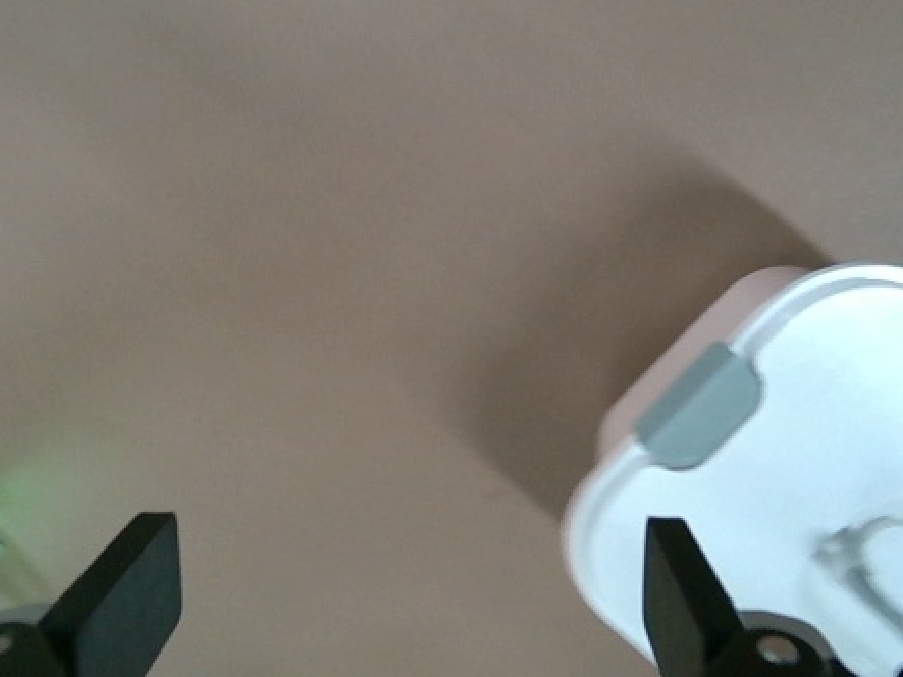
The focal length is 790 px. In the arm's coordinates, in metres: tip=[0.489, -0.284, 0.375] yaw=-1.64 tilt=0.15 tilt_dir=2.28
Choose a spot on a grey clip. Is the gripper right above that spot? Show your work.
Grey clip: pixel (702, 406)
Going straight down, the gripper lands at: (505, 243)
Gap right in the picture ≈ 0.102 m
Gap up in the picture ≈ -0.052 m
Picture right, in the arm's axes = (cos(yaw), sin(yaw)) = (cos(-1.64), sin(-1.64)) = (-0.069, -0.998)
Picture up, in the arm's axes = (-sin(yaw), cos(yaw)) = (0.998, -0.069)
Move = gap right * picture right + gap up * picture up = 0.102 * (-0.069, -0.998) + (-0.052) * (0.998, -0.069) = (-0.059, -0.098) m
New position = tip + move = (0.489, -0.284) + (-0.059, -0.098) = (0.430, -0.382) m
Length of the move = sqrt((-0.059)^2 + (-0.098)^2) = 0.114 m
Lined up (within 0.02 m)? 0.114 >= 0.02, so no
